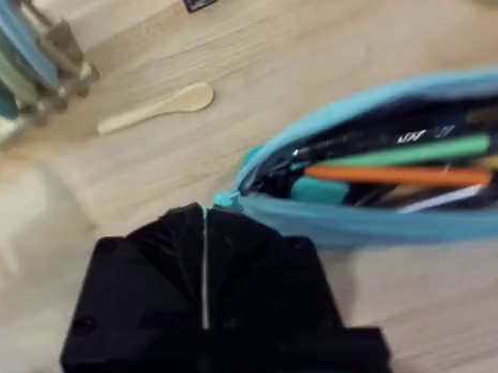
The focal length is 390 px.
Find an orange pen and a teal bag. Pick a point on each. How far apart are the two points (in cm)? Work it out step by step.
Orange pen: at (435, 176), depth ≈ 25.2 cm
Teal bag: at (339, 226), depth ≈ 24.1 cm
Offset in the image plane ≈ 7.2 cm
Depth offset = 25.2 − 24.1 = 1.1 cm
Straight-line distance = √(offset in the image plane² + depth offset²) = √(7.2² + 1.1²) = 7.3 cm
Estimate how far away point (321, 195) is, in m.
0.270
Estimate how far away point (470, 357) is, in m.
0.268
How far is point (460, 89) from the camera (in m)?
0.238
